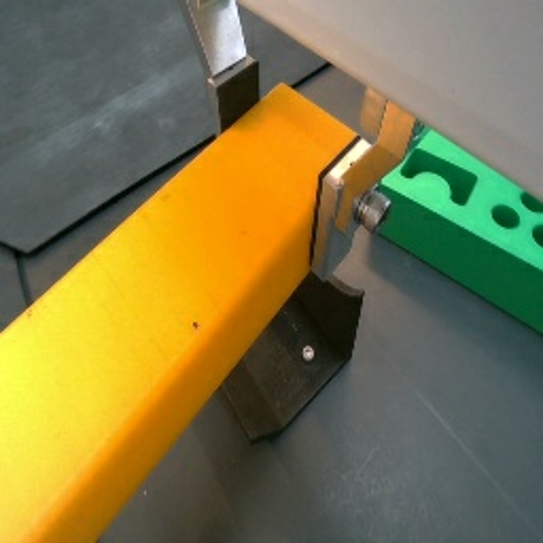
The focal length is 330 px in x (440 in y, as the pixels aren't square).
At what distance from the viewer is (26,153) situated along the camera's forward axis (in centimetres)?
37.1

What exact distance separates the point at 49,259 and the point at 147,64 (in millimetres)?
214

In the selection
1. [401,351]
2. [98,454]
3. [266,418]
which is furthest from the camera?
[401,351]

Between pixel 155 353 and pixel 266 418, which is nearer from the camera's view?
pixel 155 353

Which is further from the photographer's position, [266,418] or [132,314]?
[266,418]

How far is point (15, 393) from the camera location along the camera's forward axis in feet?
0.323

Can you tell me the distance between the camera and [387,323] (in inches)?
11.82

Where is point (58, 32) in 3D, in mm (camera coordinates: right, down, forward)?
(-242, -210, 383)

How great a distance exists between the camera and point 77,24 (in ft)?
1.279

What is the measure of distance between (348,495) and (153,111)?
0.384 meters

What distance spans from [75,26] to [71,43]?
0.017 m

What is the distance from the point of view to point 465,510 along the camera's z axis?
228 mm

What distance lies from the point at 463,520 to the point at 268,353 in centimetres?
16.6

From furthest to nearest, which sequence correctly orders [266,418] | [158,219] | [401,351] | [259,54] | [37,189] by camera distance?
[259,54]
[37,189]
[401,351]
[266,418]
[158,219]

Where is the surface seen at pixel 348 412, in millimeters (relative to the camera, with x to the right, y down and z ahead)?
(67, 86, 267)

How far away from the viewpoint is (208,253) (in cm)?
11.9

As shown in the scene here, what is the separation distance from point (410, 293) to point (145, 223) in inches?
10.40

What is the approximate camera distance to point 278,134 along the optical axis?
5.70 inches

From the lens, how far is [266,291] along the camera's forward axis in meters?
0.127

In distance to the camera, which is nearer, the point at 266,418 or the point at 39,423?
the point at 39,423

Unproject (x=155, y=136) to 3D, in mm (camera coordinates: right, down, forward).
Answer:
(-138, -128, 417)

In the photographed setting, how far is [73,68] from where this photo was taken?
388 mm

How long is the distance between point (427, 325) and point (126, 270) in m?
0.267
